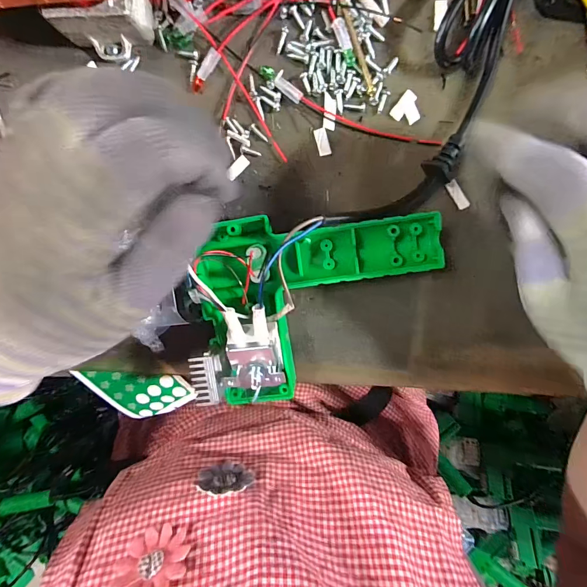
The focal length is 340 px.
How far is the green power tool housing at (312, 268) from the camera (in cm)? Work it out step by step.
Opposite edges: (192, 264), (445, 264)
Real span ≈ 16.0 cm
Apparent span = 445 - 192 = 253 px
Depth = focal length × real span / apparent span = 340 × 16.0 / 253 = 21.5 cm
